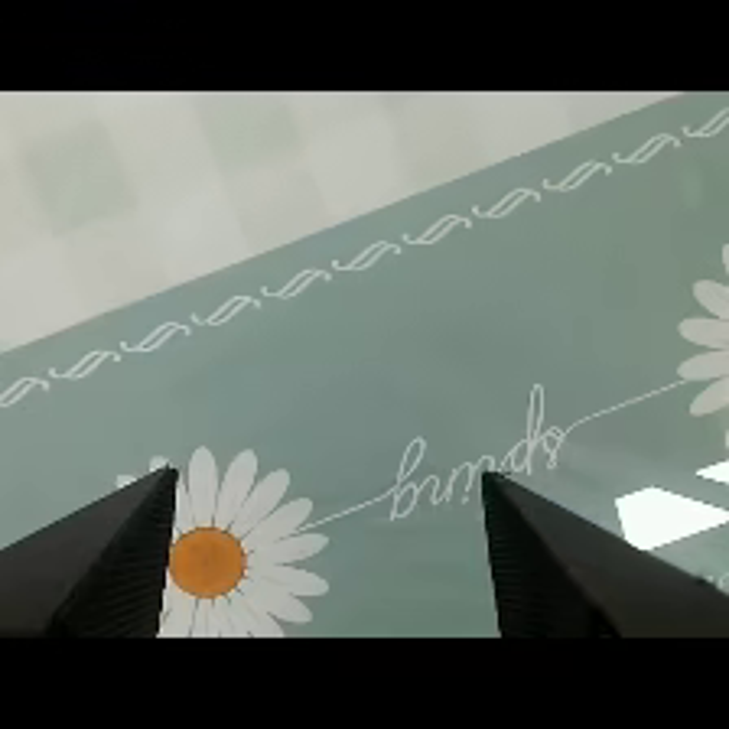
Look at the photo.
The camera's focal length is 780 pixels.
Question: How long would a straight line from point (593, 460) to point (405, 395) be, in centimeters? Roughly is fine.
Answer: 11 centimeters

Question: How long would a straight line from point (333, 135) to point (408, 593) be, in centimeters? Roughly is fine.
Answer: 23 centimeters

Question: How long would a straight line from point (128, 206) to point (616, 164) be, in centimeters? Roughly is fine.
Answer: 23 centimeters

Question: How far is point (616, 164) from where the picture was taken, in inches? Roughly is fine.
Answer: 15 inches

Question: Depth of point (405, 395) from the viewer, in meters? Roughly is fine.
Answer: 0.38 meters

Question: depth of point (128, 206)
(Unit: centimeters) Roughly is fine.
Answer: 35 centimeters

